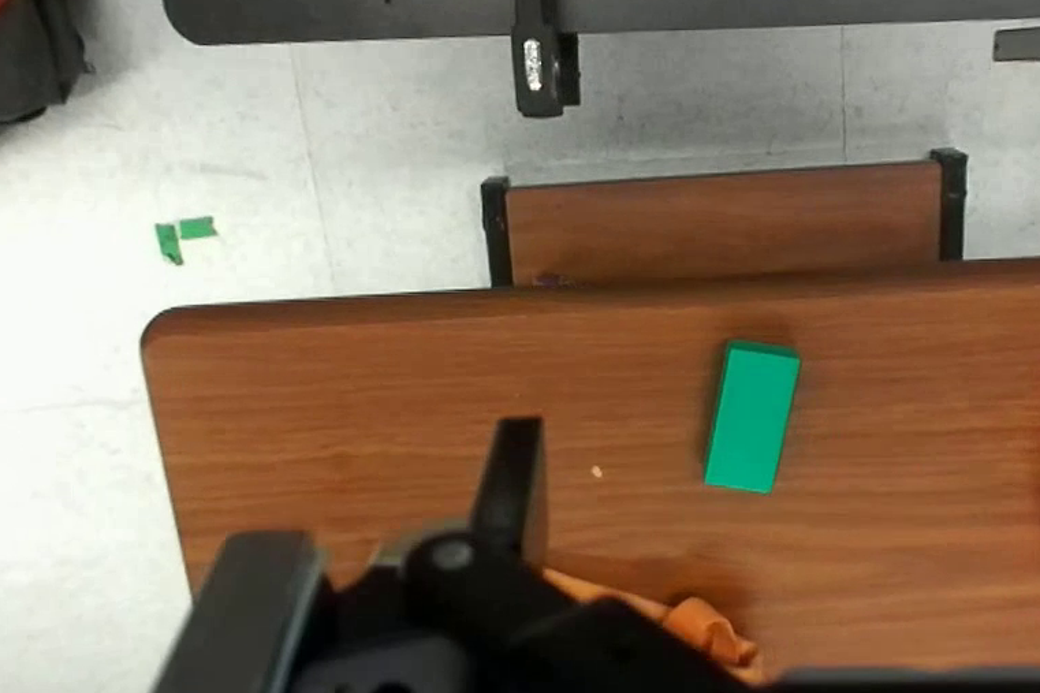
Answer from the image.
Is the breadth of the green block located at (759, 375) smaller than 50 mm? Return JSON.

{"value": true}

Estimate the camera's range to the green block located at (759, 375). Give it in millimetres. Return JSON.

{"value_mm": 415}

